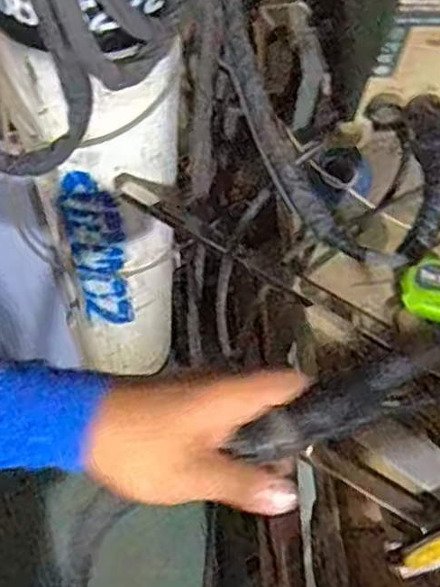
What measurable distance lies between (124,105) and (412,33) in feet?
1.049

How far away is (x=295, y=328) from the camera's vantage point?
778 millimetres

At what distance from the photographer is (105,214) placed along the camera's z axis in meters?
0.923

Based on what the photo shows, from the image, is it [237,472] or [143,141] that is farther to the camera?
[143,141]

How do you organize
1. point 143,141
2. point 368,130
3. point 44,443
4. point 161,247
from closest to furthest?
1. point 44,443
2. point 368,130
3. point 143,141
4. point 161,247

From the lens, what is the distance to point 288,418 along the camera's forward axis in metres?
0.429

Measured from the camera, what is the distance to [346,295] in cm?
80.5

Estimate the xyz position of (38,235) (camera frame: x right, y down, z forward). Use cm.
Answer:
(-27.4, -8.9, 101.7)

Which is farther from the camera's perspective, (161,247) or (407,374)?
(161,247)

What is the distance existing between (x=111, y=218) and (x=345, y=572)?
19.90 inches

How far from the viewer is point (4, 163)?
0.783 metres

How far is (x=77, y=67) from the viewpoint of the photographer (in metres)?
0.662

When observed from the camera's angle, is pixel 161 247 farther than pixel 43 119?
Yes

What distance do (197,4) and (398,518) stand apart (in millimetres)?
525

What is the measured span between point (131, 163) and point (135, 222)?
0.419 feet

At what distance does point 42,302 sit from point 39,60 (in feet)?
1.795

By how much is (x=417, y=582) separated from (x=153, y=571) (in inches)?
31.72

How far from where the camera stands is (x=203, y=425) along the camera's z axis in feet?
1.294

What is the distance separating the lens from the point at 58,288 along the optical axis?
1.108m

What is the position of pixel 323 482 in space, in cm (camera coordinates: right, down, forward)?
(9.8, 17.7, 71.0)

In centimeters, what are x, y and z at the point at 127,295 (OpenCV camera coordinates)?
(-15.6, -0.1, 115.1)

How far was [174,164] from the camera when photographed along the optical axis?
938 millimetres

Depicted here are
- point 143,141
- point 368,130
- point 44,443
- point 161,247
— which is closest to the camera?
point 44,443
